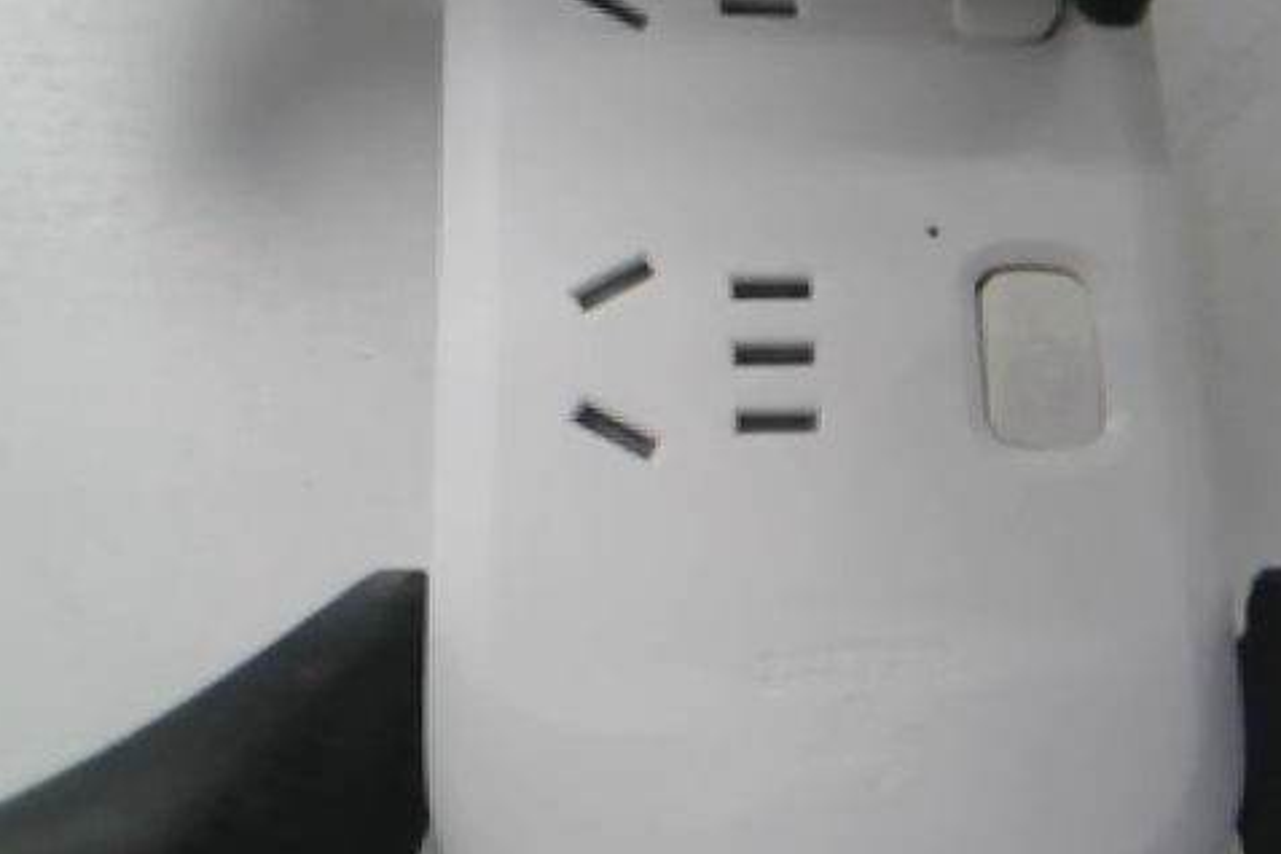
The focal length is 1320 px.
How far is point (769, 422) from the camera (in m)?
0.119
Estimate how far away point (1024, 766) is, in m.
0.112
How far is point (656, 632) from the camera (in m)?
0.112
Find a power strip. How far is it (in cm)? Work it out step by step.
Location: (833, 613)
Opposite edges: (441, 375), (1196, 375)
Apparent size = 1196 − 441 = 755 px
Real size ≈ 7.1 cm
Distance from the camera = focal length × real size ÷ apparent size = 1320 × 7.1 ÷ 755 = 12.4 cm
